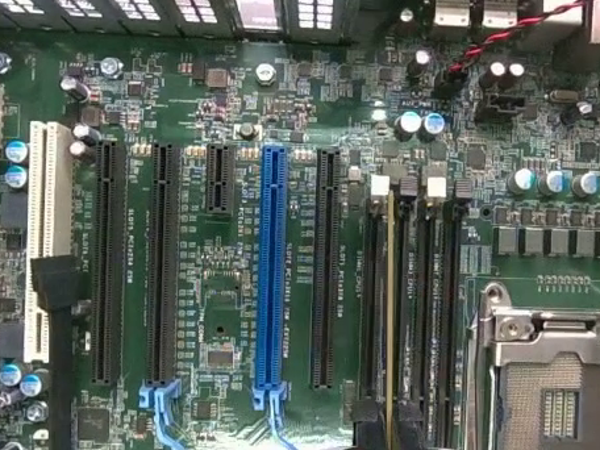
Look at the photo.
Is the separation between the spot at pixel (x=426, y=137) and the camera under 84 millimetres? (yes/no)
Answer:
No.
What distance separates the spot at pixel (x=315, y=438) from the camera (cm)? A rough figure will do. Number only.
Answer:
20
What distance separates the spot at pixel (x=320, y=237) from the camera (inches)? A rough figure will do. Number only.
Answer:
8
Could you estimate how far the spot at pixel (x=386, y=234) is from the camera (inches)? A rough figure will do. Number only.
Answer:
8
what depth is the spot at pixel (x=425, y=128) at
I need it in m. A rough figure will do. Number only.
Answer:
0.20
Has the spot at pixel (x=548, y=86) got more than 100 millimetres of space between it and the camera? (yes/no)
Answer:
Yes.
